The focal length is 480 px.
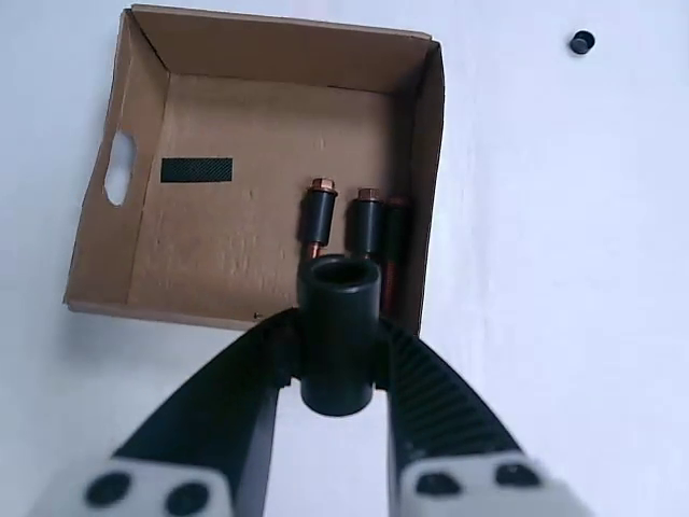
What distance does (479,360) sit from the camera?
31.1cm

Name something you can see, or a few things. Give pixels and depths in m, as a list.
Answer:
- black label (196, 171): 0.328 m
- box (281, 22): 0.278 m
- small black sleeve (581, 44): 0.340 m

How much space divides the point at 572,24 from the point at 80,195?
1.189ft

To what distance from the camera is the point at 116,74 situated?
287 millimetres

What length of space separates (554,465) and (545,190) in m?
0.176

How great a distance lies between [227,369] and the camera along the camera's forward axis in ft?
0.351

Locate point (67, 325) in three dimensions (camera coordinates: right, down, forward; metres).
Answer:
(-0.186, 0.043, 0.316)

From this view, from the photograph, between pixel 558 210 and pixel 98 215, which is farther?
pixel 558 210

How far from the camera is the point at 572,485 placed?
0.299 meters

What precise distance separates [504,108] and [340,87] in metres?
0.114

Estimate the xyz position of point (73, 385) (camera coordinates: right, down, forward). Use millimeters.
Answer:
(-178, 80, 310)

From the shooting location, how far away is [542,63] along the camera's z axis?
34.2cm

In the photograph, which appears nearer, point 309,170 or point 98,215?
point 98,215

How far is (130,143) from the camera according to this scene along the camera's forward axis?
0.336 m

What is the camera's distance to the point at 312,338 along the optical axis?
10.4cm

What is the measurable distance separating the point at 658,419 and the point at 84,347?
1.203 feet

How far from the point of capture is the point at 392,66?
1.004 ft
